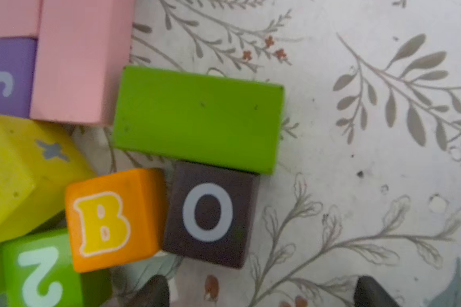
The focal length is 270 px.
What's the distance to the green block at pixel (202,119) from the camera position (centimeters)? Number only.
9.5
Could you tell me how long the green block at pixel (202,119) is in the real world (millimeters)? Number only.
60
